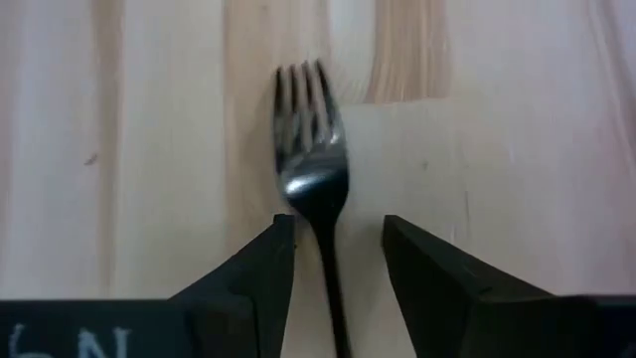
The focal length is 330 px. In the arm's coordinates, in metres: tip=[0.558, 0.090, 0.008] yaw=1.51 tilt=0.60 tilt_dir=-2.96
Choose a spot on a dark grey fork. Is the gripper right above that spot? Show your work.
Dark grey fork: pixel (310, 149)
Where the gripper would land: (346, 231)
Gap right in the image ~ -0.011 m
Gap up in the image ~ 0.026 m
Image right, in the arm's axes = (cos(yaw), sin(yaw)) = (cos(1.51), sin(1.51)) = (0.061, 0.998)
Image up, in the arm's axes = (-sin(yaw), cos(yaw)) = (-0.998, 0.061)
Move = gap right * image right + gap up * image up = -0.011 * (0.061, 0.998) + 0.026 * (-0.998, 0.061) = (-0.027, -0.009) m
Target = tip + move = (0.558, 0.090) + (-0.027, -0.009) = (0.531, 0.081) m
Length of the move = sqrt((-0.027)**2 + (-0.009)**2) = 0.028 m
Lined up (within 0.02 m)? 0.028 >= 0.02, so no
